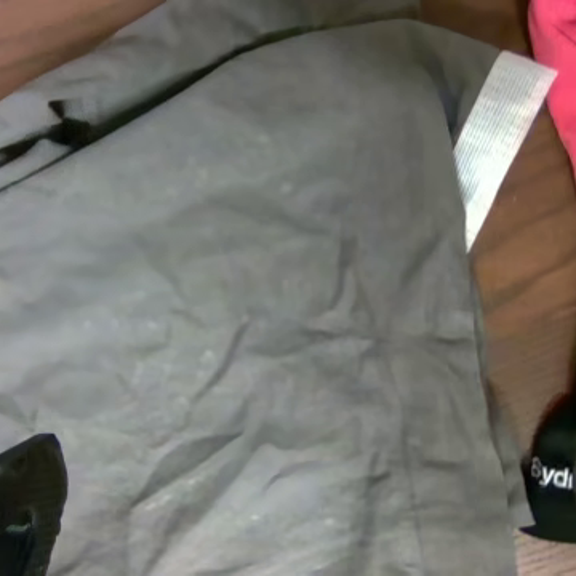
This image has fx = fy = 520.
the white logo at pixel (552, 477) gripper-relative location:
Right by 4.6 inches, down by 4.7 inches and forward by 4.8 inches.
